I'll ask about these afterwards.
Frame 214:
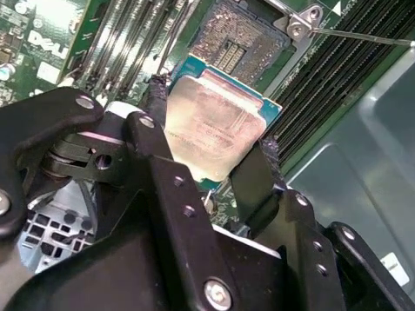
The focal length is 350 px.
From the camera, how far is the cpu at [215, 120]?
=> 142 millimetres.
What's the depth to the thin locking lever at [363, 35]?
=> 163 millimetres.
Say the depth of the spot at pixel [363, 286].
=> 102 millimetres.
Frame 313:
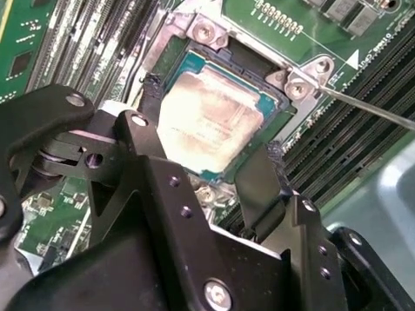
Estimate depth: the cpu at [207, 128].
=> 155 millimetres.
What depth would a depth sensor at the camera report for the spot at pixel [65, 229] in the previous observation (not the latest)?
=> 300 millimetres.
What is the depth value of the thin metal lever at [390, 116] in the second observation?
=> 114 millimetres.
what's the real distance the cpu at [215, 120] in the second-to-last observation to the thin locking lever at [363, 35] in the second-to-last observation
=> 83 millimetres.
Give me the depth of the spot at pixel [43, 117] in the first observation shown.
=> 85 millimetres.
